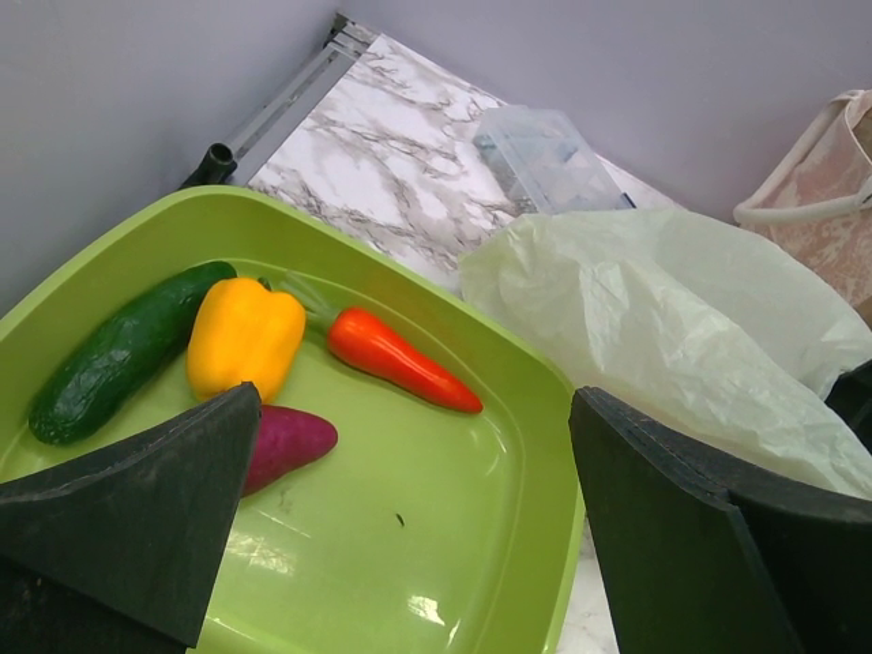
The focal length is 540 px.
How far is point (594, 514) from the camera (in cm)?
12.7
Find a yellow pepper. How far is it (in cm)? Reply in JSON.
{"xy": [250, 326], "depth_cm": 34.7}
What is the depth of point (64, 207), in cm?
36.2
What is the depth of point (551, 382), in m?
0.416
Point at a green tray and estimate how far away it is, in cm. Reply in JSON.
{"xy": [324, 572], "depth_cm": 35.3}
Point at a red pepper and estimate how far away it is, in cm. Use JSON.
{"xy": [361, 341], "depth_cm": 41.5}
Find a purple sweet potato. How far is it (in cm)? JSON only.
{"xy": [294, 439], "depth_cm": 35.2}
